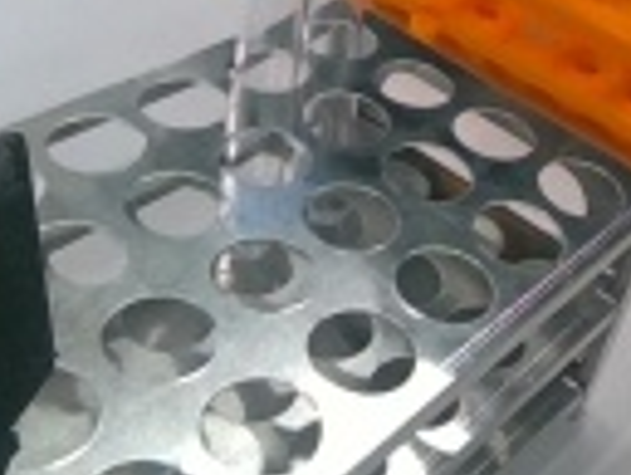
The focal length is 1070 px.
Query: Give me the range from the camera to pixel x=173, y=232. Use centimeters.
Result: 20.7 cm
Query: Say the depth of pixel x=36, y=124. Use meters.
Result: 0.218 m
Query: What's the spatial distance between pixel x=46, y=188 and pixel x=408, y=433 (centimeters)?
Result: 8.1 cm
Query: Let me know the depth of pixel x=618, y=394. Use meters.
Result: 0.280 m
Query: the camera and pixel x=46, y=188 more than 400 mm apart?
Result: No
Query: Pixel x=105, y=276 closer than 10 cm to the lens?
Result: No
